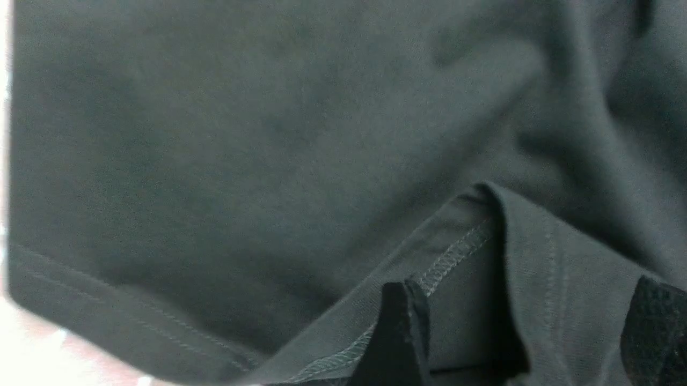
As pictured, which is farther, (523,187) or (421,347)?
(523,187)

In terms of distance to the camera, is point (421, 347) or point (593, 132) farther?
point (593, 132)

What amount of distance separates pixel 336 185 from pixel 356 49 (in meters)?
0.053

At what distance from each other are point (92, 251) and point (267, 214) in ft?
0.227

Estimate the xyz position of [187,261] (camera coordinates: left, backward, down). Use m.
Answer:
(0.060, -0.186, 0.024)

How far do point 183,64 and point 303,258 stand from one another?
0.087 m

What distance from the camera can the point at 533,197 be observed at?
0.608 ft

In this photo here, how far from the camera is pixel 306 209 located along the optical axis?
183 millimetres

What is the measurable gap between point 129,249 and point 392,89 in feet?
0.387

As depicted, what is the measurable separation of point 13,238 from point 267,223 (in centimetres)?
9.8

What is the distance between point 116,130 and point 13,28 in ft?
0.182

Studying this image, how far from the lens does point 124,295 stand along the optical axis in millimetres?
187

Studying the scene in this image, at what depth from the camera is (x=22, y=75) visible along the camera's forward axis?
0.607ft

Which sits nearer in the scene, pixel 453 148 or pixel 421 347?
pixel 421 347

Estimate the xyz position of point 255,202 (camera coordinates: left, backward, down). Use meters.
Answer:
(0.034, -0.183, 0.001)

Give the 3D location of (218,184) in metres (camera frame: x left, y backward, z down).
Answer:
(0.048, -0.184, -0.006)

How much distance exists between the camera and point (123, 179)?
7.32 inches

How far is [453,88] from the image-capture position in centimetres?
18.4

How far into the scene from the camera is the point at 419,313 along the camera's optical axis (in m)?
0.100

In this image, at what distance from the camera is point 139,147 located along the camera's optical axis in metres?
0.185

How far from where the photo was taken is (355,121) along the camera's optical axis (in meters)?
0.185
